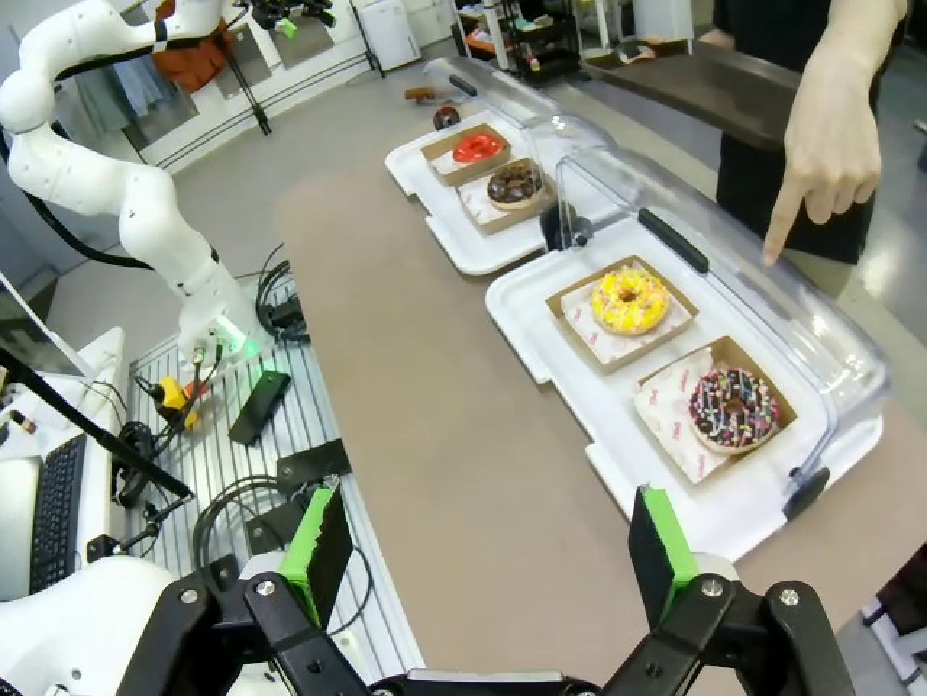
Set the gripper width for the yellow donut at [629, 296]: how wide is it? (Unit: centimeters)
Roughly 9.5 centimeters
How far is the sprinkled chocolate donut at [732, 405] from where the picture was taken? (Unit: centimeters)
Roughly 48.5 centimeters
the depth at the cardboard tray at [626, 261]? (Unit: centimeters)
Roughly 65.6 centimeters
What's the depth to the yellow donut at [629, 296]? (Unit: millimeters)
Roughly 635 millimeters
